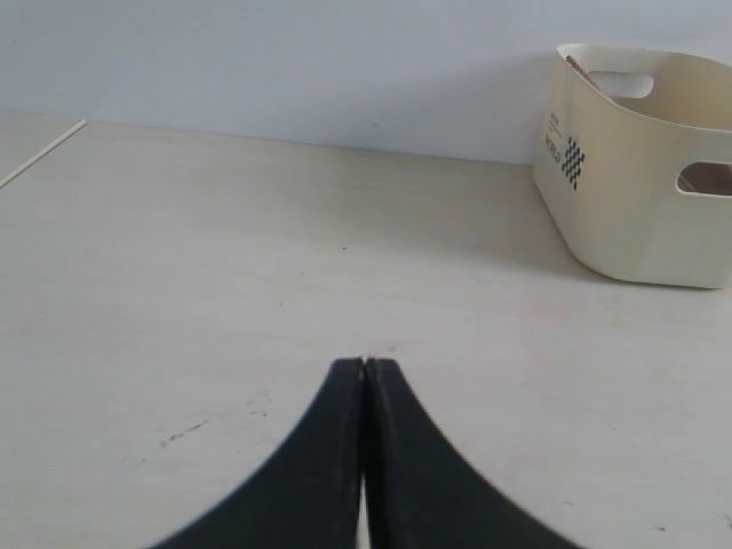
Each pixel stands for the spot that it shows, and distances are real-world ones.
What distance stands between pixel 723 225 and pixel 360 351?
0.981 ft

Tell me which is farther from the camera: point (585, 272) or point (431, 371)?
point (585, 272)

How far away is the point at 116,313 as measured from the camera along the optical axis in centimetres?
40.8

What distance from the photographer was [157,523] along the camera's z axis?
28.1 centimetres

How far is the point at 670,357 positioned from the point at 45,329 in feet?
1.449

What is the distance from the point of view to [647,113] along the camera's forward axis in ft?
2.097

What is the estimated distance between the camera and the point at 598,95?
0.452 meters

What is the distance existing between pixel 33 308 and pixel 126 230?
11.4cm

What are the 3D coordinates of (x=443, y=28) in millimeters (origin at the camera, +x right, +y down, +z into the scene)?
(85, -235, 602)

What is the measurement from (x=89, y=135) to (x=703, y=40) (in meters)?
0.683

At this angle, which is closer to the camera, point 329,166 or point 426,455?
point 426,455

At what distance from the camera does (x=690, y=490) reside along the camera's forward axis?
319 millimetres

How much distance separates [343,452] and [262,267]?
0.398m

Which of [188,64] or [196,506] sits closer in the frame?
[196,506]

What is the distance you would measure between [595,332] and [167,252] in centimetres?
35.0

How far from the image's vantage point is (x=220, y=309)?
420 millimetres

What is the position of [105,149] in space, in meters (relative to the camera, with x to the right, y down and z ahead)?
(-0.289, -0.112, 0.636)

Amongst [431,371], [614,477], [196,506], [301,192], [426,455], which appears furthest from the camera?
[301,192]

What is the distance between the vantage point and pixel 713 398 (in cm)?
37.9

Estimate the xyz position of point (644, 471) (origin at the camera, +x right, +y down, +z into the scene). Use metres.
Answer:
(0.161, 0.128, 0.327)

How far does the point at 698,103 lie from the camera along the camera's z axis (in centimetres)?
60.0

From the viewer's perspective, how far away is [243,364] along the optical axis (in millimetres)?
375

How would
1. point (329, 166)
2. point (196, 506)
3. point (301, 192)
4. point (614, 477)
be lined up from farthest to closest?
point (329, 166) > point (301, 192) > point (614, 477) > point (196, 506)
